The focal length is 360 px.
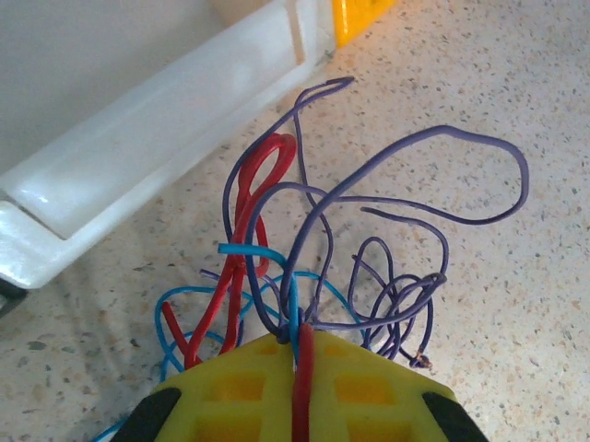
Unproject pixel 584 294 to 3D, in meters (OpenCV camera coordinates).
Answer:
(0.154, 0.039, 0.188)

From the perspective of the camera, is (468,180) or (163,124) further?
(468,180)

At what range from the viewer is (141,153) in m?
0.096

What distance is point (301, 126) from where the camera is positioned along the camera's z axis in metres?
0.152

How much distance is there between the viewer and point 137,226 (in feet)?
0.422

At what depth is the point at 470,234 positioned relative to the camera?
0.561 feet

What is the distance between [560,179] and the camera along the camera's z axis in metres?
0.193

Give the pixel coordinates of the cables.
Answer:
(241,241)

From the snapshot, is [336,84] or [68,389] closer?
[68,389]

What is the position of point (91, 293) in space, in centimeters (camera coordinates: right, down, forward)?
(-7.0, 2.5, 12.2)

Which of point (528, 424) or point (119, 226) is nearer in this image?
point (119, 226)

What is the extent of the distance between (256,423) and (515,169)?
0.607 ft

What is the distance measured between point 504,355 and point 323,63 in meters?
0.156

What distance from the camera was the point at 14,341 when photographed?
11.4cm

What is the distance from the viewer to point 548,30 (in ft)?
0.668

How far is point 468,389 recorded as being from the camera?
6.33 inches

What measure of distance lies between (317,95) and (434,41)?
0.073 meters

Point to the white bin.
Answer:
[167, 138]

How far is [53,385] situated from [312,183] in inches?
4.55
